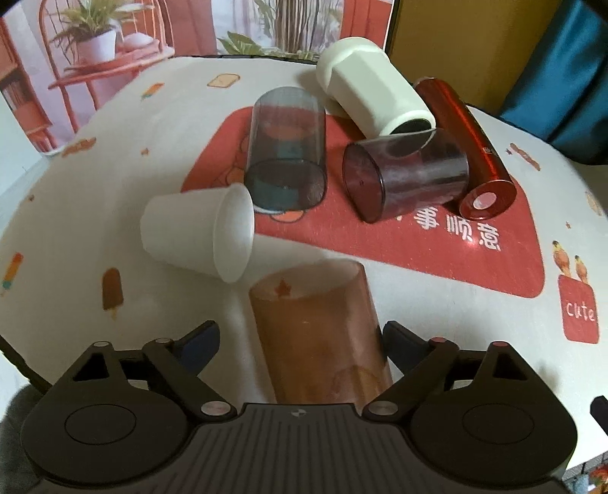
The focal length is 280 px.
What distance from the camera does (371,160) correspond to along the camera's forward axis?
17.8 centimetres

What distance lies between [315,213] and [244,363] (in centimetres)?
12.5

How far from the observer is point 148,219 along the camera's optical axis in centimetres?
16.3

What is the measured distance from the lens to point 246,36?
18.11 inches

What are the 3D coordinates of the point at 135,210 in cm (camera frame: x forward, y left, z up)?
(21.8, 14.5, 4.2)

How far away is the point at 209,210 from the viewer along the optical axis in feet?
0.50

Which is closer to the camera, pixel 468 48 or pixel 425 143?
pixel 425 143

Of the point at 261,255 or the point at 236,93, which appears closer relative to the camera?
the point at 261,255

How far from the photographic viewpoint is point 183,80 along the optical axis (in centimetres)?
32.9

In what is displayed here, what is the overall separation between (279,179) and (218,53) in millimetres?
533

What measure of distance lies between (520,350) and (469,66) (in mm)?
465

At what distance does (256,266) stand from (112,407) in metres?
0.15

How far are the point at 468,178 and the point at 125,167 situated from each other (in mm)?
320

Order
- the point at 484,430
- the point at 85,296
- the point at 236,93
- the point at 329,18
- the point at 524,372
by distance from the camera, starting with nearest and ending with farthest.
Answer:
the point at 484,430
the point at 524,372
the point at 85,296
the point at 236,93
the point at 329,18

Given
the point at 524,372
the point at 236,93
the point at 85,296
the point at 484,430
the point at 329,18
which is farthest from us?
the point at 329,18

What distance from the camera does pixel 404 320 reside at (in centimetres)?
18.7

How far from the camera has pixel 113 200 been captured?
0.730 feet

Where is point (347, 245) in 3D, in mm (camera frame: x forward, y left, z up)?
(212, -35, 9)

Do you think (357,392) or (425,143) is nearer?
(357,392)

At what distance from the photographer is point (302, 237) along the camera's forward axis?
0.21 meters

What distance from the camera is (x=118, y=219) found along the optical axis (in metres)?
0.21

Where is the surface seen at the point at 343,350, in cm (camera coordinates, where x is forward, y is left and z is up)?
(12.4, -2.0, -4.2)

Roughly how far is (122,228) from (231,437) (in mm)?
221
